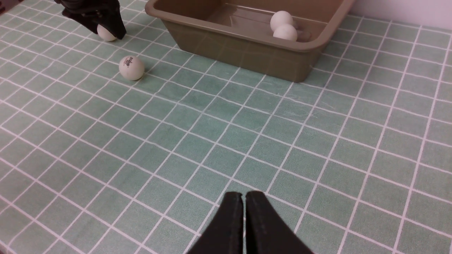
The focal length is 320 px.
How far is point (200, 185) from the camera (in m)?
0.41
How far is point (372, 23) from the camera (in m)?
0.58
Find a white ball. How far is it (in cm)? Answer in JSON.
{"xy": [131, 64], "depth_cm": 54.1}
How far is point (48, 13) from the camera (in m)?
0.78
